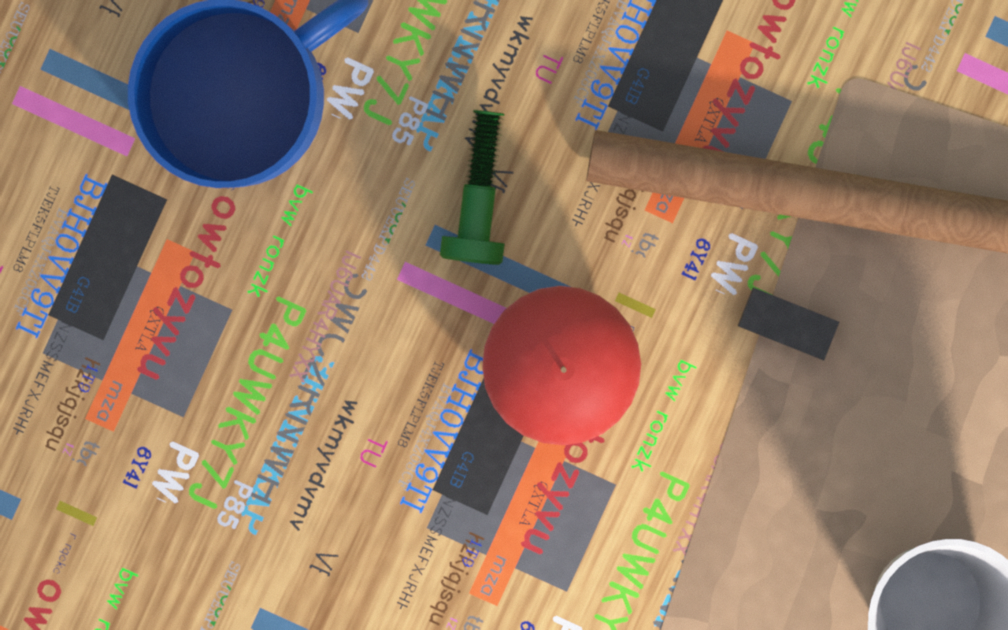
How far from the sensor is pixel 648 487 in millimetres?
1985

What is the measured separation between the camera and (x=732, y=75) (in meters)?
1.978

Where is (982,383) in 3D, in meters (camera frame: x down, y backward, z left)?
(0.033, -1.984, -0.231)

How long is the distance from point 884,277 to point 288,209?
28.9 cm

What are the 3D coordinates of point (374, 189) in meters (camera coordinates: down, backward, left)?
(-0.061, -1.979, 0.062)

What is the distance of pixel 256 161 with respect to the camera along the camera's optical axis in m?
1.974

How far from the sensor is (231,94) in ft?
6.472

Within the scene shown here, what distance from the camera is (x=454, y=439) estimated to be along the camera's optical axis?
6.508 ft

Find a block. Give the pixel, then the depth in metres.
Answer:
[788, 324], 1.971 metres

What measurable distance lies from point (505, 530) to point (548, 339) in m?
0.118

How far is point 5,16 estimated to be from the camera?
1.974 meters

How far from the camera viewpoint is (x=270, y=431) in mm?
1983

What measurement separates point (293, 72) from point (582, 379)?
0.687 ft

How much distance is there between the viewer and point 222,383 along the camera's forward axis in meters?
1.982

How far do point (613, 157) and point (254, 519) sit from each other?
0.247 m
